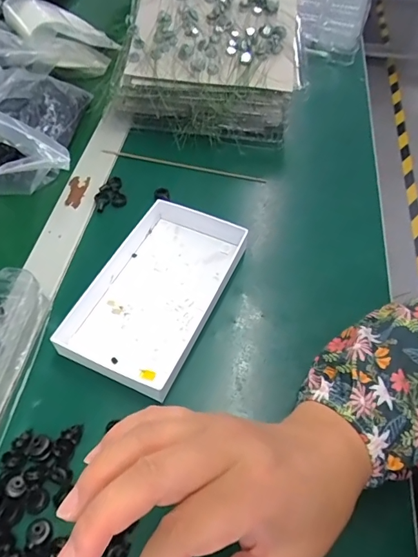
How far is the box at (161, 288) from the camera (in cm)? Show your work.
Endpoints: (196, 210), (106, 377)
Actual size ≈ 16.9 cm
Size in pixels = √((196 - 106)² + (377 - 210)²) = 190 px
Focal length ≈ 430 px
Distance from the camera = focal length · actual size / size in pixels = 430 · 16.9 / 190 = 38.2 cm
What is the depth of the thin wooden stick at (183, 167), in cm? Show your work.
Endpoints: (102, 151), (266, 181)
Actual size ≈ 19.2 cm
Size in pixels = √((266 - 102)² + (181 - 151)²) = 167 px
Distance from the camera = focal length · actual size / size in pixels = 430 · 19.2 / 167 = 49.4 cm
